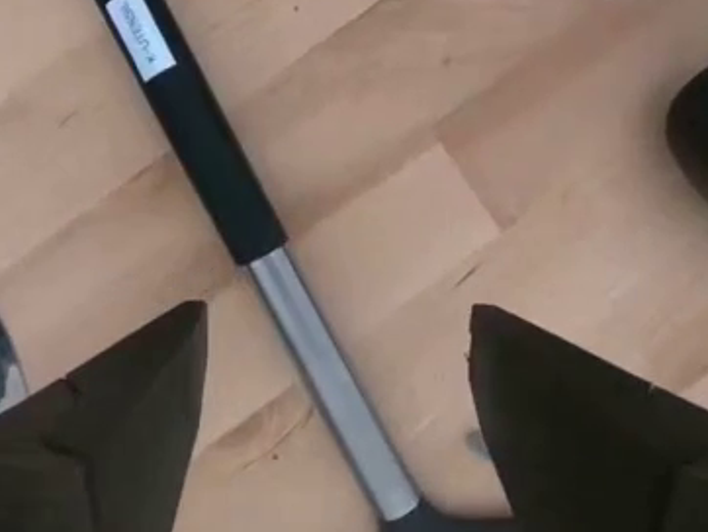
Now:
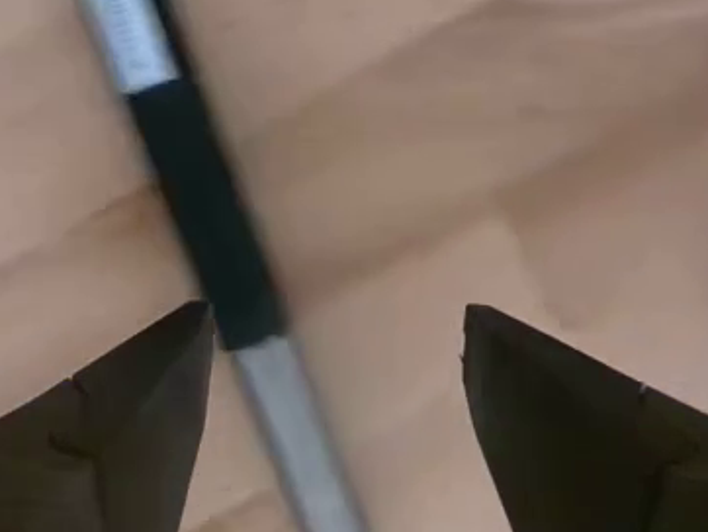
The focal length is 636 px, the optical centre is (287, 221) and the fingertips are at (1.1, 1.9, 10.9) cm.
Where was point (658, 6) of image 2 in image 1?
out of view
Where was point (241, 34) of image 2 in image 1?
[224, 31]
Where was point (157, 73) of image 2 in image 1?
[168, 63]
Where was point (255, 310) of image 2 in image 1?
[258, 230]
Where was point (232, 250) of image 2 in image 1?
[235, 186]
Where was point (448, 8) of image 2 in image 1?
out of view
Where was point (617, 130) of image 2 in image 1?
[517, 65]
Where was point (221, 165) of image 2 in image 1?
[220, 125]
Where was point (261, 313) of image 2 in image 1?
[263, 233]
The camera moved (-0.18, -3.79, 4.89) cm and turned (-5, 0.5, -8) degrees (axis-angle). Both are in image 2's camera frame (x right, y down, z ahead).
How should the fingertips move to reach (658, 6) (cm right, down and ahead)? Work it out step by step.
Match in image 1: out of view, so can't triangulate
Estimated depth ~ 16.5 cm
Right of the camera = (x - centre x) * depth / focal length = (658 - 287) * 16.5 / 636 = 9.6 cm
Down from the camera = (y - centre y) * depth / focal length = (6 - 221) * 16.5 / 636 = -5.6 cm
Offset = (right, down, depth) - fingertips = (9.6, -5.6, 16.5) - (1.1, 1.9, 10.9) = (8.5, -7.5, 5.6) cm
Between the fingers? no
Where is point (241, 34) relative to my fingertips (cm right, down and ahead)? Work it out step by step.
Match in image 1: (224, 31)
Lens distortion: small
Corrected for the turn = (224, 31) rotated by (5, -0.5, 8) degrees = (248, -39)
Shift in y = -39 - 34 = -73 px
Pixels from centre = -39 - 221 = -260 px
Depth = (focal length * move down - pixels from centre * move ahead) / shift = (636 * (-3.79) - (-260) * 4.89) / (-73) = (-2410.44 - (-1271.4)) / (-73) = -1139.04 / (-73) = 15.6 cm
Right of the camera = (x - centre x) * depth / focal length = (241 - 287) * 15.6 / 636 = -1.1 cm
Down from the camera = (y - centre y) * depth / focal length = (34 - 221) * 15.6 / 636 = -4.6 cm
Offset = (right, down, depth) - fingertips = (-1.1, -4.6, 15.6) - (1.1, 1.9, 10.9) = (-2.2, -6.5, 4.7) cm
Between the fingers? no
